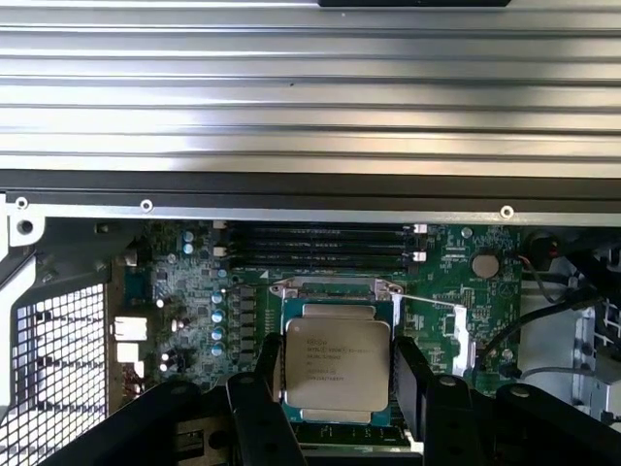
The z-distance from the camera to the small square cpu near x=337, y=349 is 14.4 cm.
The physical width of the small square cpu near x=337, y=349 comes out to 3.9 cm.
